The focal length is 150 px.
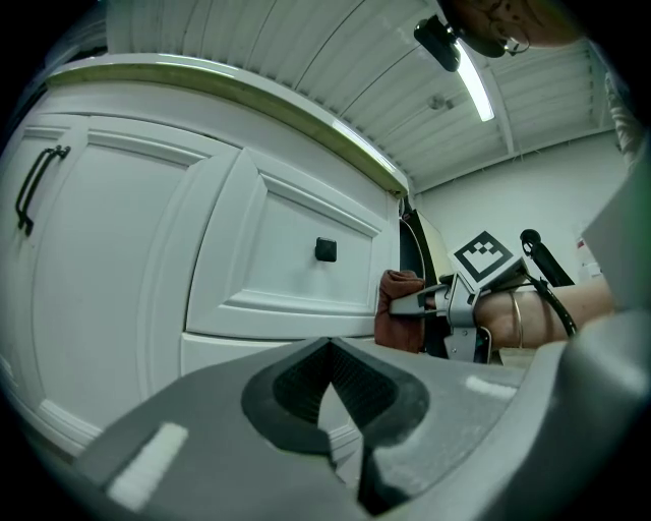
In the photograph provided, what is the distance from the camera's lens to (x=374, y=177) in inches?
12.08

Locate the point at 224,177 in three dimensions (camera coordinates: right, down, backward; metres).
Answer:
(-0.119, -0.098, -0.147)

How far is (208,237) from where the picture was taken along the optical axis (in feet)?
0.436

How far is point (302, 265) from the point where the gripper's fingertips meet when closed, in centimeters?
10.6

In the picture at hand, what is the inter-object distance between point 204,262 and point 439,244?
100.32 inches

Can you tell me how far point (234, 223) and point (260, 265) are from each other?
5.5 centimetres

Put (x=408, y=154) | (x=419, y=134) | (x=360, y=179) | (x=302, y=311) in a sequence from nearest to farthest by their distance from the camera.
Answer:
1. (x=302, y=311)
2. (x=360, y=179)
3. (x=419, y=134)
4. (x=408, y=154)

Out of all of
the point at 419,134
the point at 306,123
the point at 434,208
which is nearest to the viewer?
the point at 306,123

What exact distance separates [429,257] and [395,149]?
1.866 metres

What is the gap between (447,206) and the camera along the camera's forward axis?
7.180ft

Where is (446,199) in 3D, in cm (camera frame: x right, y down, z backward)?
(212.9, -108.6, -221.0)

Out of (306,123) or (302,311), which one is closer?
(302,311)

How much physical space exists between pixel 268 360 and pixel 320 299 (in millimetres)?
135

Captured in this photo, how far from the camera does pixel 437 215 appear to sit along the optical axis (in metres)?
2.300

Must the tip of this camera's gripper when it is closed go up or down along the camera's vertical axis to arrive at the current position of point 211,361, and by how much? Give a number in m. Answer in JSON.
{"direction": "down", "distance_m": 0.047}

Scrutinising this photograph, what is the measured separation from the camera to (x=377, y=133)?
1.869 meters

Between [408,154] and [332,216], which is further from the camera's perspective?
[408,154]

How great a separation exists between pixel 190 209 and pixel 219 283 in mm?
85

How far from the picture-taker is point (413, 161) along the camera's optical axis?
7.117 feet

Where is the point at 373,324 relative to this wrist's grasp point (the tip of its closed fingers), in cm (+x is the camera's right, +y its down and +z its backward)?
(7.4, 5.6, -13.8)

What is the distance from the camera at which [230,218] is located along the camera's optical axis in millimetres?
148

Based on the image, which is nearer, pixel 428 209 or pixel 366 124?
pixel 366 124

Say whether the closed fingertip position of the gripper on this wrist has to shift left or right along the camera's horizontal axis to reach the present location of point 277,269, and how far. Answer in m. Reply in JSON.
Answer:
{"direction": "left", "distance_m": 0.066}

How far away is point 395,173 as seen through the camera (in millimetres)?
309

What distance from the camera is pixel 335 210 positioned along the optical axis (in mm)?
226

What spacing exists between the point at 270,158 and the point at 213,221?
0.372 feet

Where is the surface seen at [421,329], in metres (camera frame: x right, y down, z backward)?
(0.143, 0.103, -0.197)
